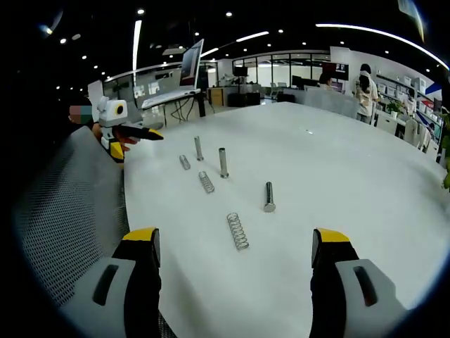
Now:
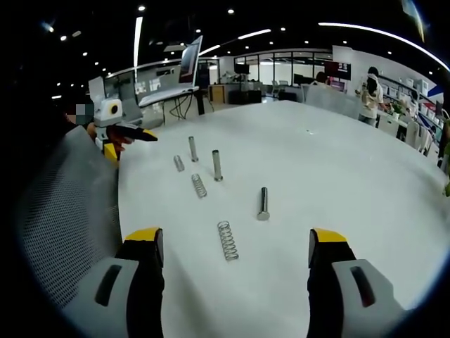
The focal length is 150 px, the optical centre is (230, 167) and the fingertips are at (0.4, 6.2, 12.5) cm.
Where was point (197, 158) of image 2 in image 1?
[202, 157]
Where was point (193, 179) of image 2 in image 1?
[199, 176]
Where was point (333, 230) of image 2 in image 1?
[336, 230]
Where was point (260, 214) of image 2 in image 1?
[266, 206]
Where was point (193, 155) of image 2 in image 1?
[198, 154]
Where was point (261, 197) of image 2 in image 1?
[266, 191]
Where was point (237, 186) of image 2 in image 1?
[243, 182]
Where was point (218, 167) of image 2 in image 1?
[224, 165]
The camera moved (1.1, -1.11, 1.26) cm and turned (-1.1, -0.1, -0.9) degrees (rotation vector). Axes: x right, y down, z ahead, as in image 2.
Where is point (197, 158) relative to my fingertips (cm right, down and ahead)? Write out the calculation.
Match in image 1: (202, 157)
Lens distortion: small
With the camera's turn undone = (202, 157) rotated by (1.1, 0.1, 0.9) degrees = (202, 154)
Parallax in x = 202 - 197 = 5 px, too small to triangulate
Depth ~ 33.8 cm
Right of the camera ~ -7.7 cm
Down from the camera ~ -2.2 cm
From the fingertips = (right, down, depth) - fingertips = (-7.7, -2.2, 33.8) - (0.4, 6.2, 12.5) = (-8.1, -8.4, 21.3) cm
Would closing now pinch that exact spot? no
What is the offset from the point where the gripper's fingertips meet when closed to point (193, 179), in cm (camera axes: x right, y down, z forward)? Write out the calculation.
Match in image 1: (199, 176)
Lens distortion: small
With the camera's turn undone = (199, 176) rotated by (1.1, 0.1, 0.9) degrees = (199, 173)
Parallax in x = 199 - 193 = 6 px, too small to triangulate
Depth ~ 27.4 cm
Right of the camera ~ -7.1 cm
Down from the camera ~ 2.2 cm
From the fingertips = (right, down, depth) - fingertips = (-7.1, 2.2, 27.4) - (0.4, 6.2, 12.5) = (-7.5, -4.0, 14.9) cm
Would closing now pinch that exact spot? no
